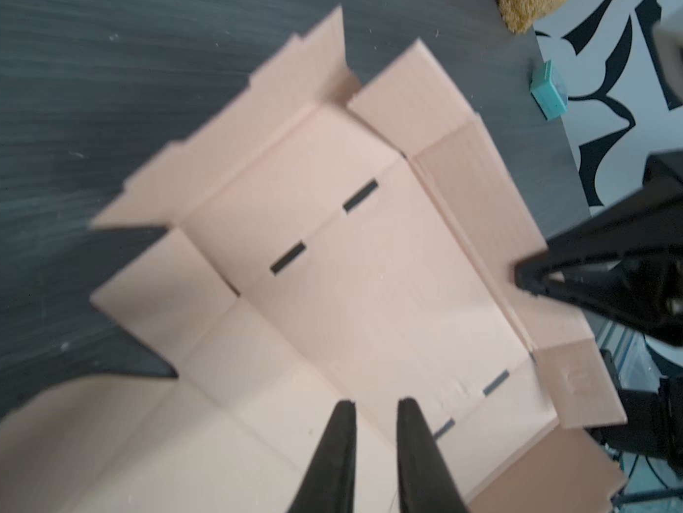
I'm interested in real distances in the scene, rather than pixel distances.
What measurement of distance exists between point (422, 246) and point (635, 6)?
0.63 metres

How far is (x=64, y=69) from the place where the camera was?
0.478 feet

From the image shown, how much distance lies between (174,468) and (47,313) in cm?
7.5

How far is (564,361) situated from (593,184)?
538 millimetres

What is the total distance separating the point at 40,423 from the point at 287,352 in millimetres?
91

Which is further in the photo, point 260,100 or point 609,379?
point 609,379

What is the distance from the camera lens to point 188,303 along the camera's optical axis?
0.501 ft

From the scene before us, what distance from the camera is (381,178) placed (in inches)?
6.01

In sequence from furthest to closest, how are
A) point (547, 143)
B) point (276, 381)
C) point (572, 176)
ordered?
point (572, 176)
point (547, 143)
point (276, 381)

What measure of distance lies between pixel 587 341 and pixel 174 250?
0.712 ft

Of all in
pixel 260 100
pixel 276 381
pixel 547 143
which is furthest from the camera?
pixel 547 143

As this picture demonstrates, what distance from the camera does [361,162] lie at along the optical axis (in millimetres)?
148

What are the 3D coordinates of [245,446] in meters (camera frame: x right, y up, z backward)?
(-0.044, -0.082, -0.165)

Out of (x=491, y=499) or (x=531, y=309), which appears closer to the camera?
(x=531, y=309)

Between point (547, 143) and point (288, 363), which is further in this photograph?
point (547, 143)

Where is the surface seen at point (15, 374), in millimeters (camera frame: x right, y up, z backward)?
(-111, -37, -128)

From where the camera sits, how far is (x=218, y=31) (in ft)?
0.61

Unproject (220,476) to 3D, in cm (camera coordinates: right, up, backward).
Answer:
(-5.2, -9.0, -15.8)

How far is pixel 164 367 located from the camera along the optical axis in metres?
0.15

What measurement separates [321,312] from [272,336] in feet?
0.09

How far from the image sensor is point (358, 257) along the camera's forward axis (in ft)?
0.54

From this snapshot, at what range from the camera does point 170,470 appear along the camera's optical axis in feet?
0.49

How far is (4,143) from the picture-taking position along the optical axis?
133 millimetres
